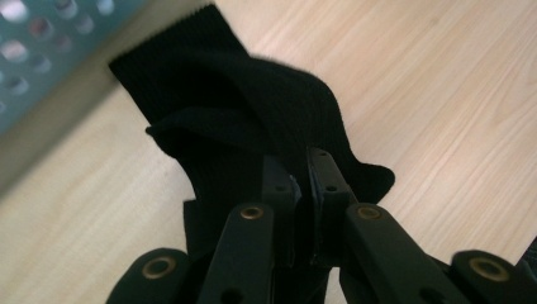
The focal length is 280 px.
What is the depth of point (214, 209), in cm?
16.4
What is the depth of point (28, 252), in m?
0.152
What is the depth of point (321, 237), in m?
0.080
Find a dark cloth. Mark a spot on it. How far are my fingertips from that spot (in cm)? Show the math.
Where the fingertips would meet: pixel (292, 170), depth ≈ 11.4 cm
Dark cloth: pixel (212, 94), depth ≈ 16.6 cm
Forward = object depth - fingertip depth = 16.6 - 11.4 = 5.2 cm
Right of the fingertips ≈ -4.4 cm
Down from the fingertips ≈ -4.2 cm
Distance = √(forward² + right² + down²) = √(5.2² + (-4.4)² + (-4.2)²) = 8.0 cm
